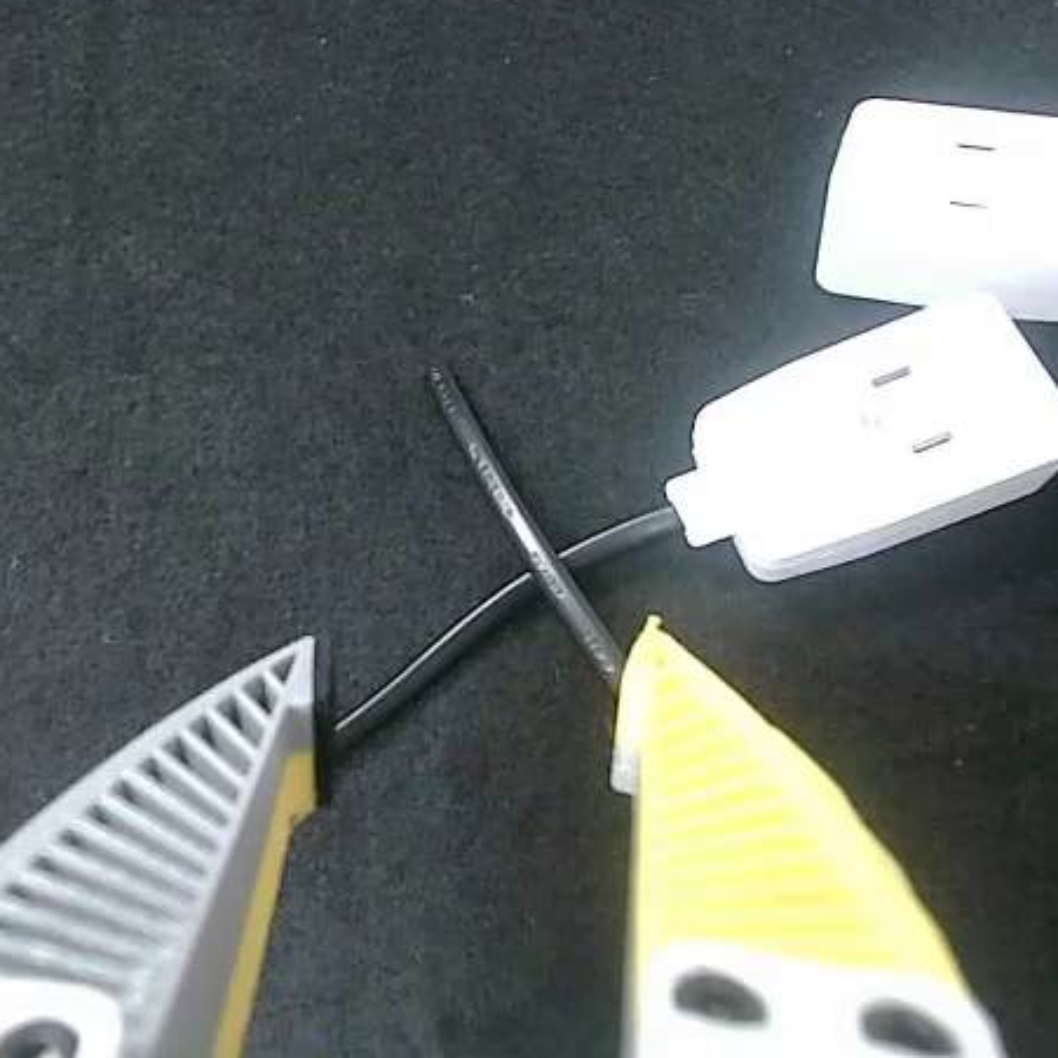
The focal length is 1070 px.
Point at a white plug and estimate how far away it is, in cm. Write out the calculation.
Position in the image: (925, 423)
Endpoints: (681, 518), (1047, 373)
Apparent size = √((1047 - 681)² + (518 - 373)²) = 394 px
Real size ≈ 5.7 cm
Distance = focal length · real size / apparent size = 1070 · 5.7 / 394 = 15.5 cm
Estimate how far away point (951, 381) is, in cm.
16.0
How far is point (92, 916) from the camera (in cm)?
8.5
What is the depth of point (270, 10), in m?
0.238
